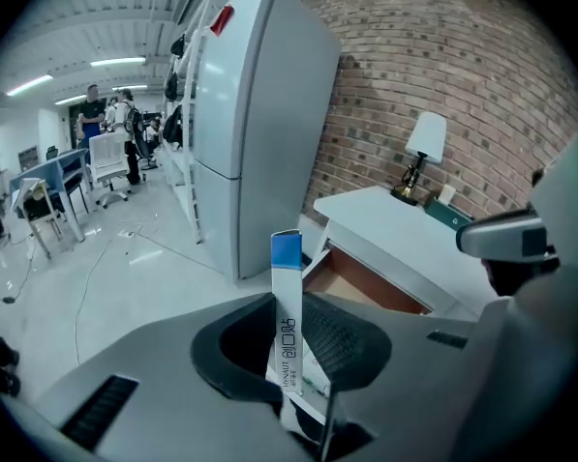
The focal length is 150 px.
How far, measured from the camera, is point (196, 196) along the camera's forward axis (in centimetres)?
156.3

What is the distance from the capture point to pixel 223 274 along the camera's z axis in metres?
1.748

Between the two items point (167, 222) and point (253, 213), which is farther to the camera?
point (167, 222)

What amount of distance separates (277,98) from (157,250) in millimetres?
2454

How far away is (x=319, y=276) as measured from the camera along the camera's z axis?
2.673ft

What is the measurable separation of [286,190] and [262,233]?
18.96 inches

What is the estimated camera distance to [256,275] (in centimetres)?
179.0

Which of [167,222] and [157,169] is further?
[157,169]

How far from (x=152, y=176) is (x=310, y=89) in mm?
5628

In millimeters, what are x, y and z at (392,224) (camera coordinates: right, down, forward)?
(441, -23, 551)

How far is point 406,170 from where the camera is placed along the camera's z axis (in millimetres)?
1062

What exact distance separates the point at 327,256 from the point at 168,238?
2.481 meters

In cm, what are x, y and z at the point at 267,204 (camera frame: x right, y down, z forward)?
(-19.1, -23.9, 128.8)

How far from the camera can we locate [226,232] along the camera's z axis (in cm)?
117.9

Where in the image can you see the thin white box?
(287, 297)

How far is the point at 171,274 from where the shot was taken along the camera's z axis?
156.3 centimetres

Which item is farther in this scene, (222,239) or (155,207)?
(155,207)

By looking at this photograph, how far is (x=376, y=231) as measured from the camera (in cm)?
46.7
